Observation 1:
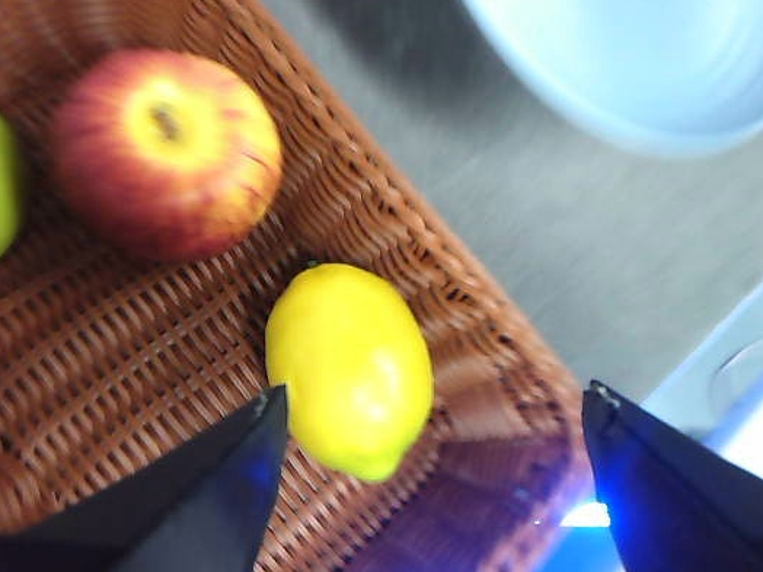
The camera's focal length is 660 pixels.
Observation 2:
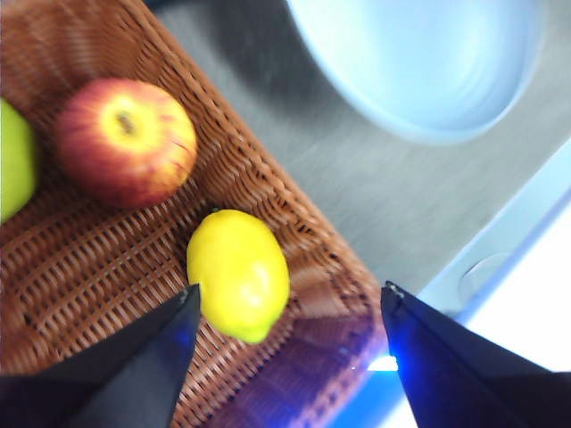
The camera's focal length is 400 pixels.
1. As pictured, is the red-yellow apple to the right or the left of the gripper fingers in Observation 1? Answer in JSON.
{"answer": "left"}
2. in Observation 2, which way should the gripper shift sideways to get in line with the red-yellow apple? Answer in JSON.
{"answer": "left"}
